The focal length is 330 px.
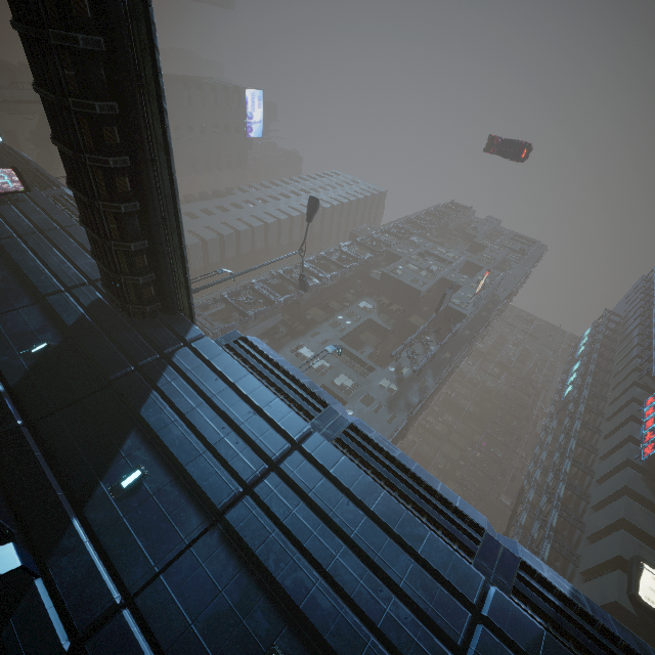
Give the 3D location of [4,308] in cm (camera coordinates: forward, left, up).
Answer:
(1298, 1280, 75)

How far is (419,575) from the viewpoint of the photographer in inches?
316

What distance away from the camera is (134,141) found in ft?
31.5

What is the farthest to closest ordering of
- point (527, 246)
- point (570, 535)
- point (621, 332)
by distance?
point (527, 246)
point (621, 332)
point (570, 535)

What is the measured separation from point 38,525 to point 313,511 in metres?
6.53

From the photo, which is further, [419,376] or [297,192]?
[297,192]

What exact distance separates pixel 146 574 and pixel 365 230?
2145 inches

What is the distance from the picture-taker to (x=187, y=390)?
1109 centimetres

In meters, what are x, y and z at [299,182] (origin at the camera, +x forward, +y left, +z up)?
(75.94, 6.53, 33.58)

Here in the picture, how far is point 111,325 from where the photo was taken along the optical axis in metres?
12.8

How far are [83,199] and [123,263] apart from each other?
2234 mm

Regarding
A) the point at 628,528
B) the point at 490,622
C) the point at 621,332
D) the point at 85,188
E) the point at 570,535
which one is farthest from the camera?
the point at 621,332

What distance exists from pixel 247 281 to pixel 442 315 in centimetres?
2475

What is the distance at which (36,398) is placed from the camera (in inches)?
405

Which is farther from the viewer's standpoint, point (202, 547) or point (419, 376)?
point (419, 376)

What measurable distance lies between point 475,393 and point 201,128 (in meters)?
80.3

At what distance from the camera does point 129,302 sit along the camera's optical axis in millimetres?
12789

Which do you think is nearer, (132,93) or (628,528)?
(132,93)

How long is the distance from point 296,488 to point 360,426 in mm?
3455

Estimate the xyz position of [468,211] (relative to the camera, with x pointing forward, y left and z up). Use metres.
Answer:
(71.38, -30.67, 25.32)

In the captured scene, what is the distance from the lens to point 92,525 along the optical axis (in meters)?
7.99

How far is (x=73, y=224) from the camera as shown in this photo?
1830 cm

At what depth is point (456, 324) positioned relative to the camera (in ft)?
122
